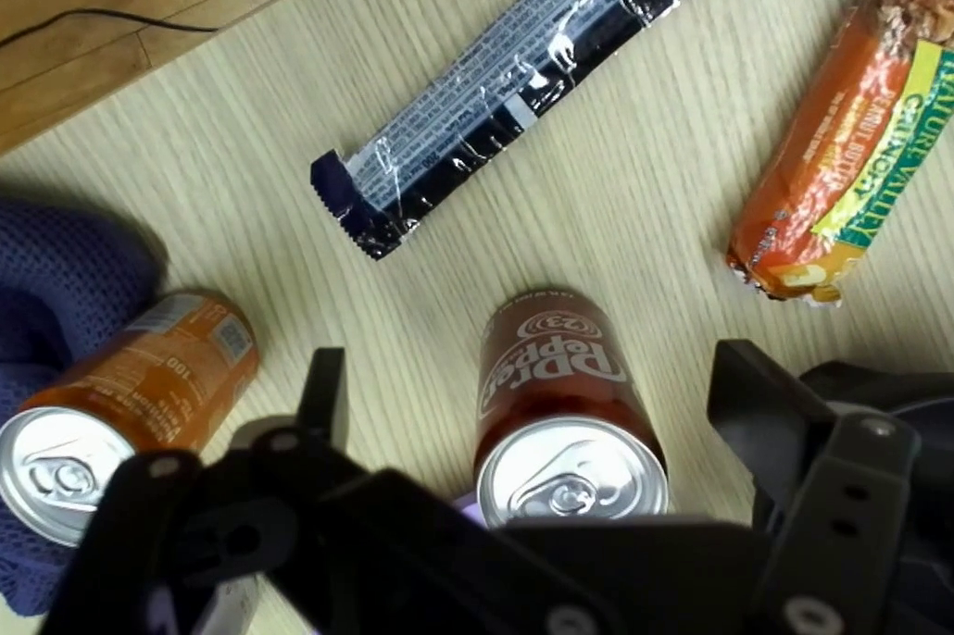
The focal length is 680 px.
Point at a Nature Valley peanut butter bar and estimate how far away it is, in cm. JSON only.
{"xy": [841, 155], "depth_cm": 22.4}
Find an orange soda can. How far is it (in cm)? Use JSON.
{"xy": [166, 377], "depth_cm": 23.8}
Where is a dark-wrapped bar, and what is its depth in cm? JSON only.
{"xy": [489, 108], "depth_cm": 24.1}
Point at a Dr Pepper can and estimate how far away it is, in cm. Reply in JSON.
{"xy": [562, 384], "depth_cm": 19.4}
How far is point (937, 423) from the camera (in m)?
0.253
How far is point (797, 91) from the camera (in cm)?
24.2
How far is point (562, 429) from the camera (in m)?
0.181
